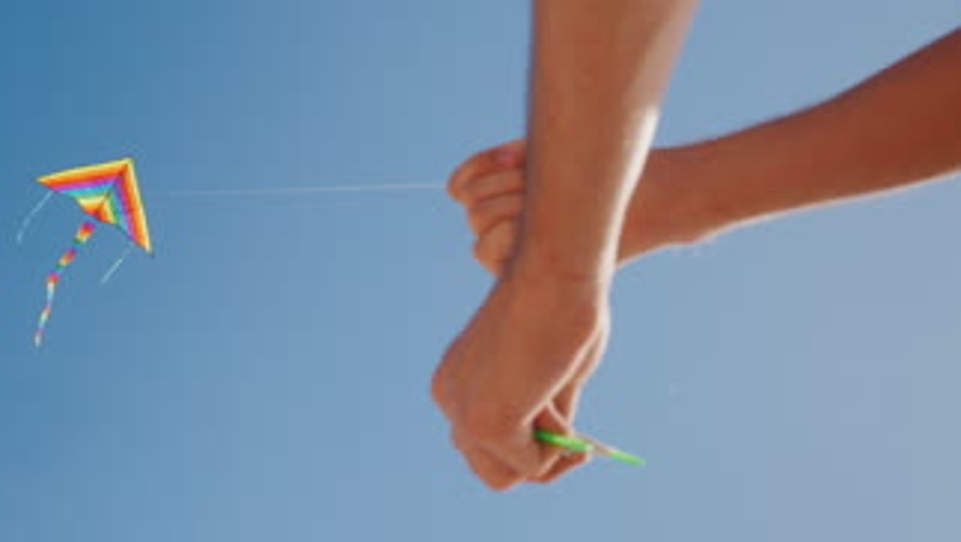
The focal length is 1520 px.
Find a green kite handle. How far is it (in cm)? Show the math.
Location: (590, 448)
Edge pixels: (537, 433), (644, 463)
Apparent size = sqrt((644 - 537)^2 + (463 - 433)^2) = 111 px
Actual size ≈ 8.1 cm
Depth = focal length * actual size / apparent size = 1520 * 8.1 / 111 = 110.9 cm
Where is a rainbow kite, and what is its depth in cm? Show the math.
Location: (99, 206)
Edge pixels: (34, 340), (126, 159)
Apparent size = sqrt((126 - 34)^2 + (340 - 159)^2) = 203 px
Actual size ≈ 43.0 cm
Depth = focal length * actual size / apparent size = 1520 * 43.0 / 203 = 322.0 cm
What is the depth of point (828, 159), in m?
1.140
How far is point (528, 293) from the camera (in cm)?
105.3
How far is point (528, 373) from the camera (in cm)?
107.7
